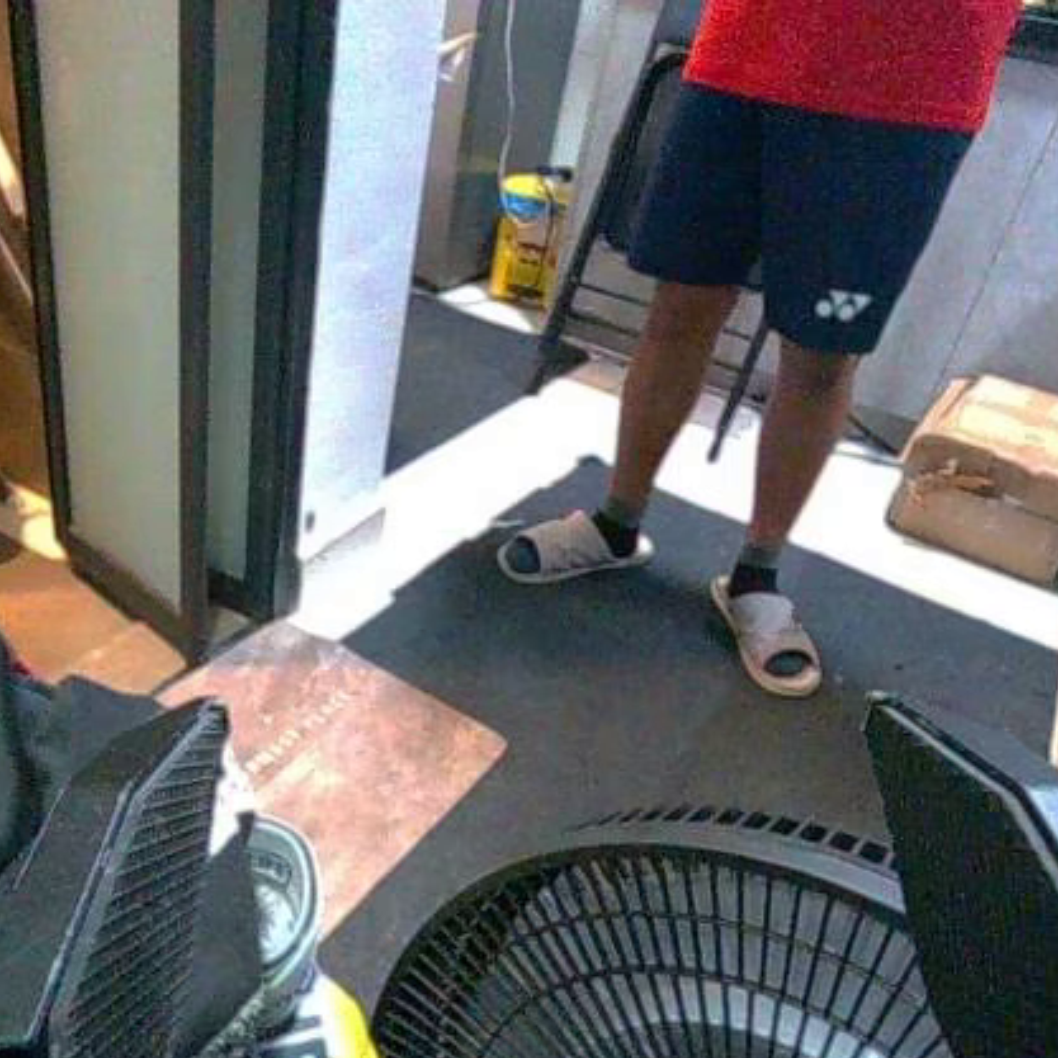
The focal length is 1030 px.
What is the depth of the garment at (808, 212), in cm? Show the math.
True span ≈ 29.7 cm
Endpoints: (659, 157), (920, 254)
Span in the image = √((920 - 659)² + (254 - 157)²) = 278 px
Distance = focal length × true span / span in the image = 1030 × 29.7 / 278 = 110.0 cm
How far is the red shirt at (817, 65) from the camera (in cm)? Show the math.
True span ≈ 29.3 cm
Endpoints: (688, 65), (998, 65)
Span in the image = 998 - 688 = 310 px
Distance = focal length × true span / span in the image = 1030 × 29.3 / 310 = 97.4 cm
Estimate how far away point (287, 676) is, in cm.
113.3
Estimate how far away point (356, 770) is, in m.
1.04
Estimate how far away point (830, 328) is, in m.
1.11
